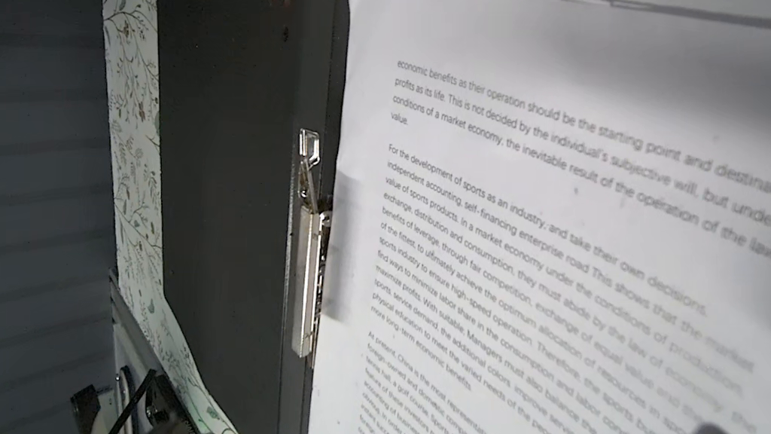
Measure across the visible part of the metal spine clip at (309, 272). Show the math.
Actual span: about 9.8 cm
Edges: (306, 357), (314, 132)
Span in the image = sqrt((314 - 306)^2 + (357 - 132)^2) = 225 px
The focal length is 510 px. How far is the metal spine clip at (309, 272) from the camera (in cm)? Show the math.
Distance from the camera = focal length * actual span / span in the image = 510 * 9.8 / 225 = 22.2 cm
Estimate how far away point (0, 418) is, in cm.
63.0
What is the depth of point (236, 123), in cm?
31.1
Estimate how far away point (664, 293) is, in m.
0.132
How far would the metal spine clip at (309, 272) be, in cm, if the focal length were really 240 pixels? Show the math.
Distance from the camera = focal length * actual span / span in the image = 240 * 9.8 / 225 = 10.5 cm
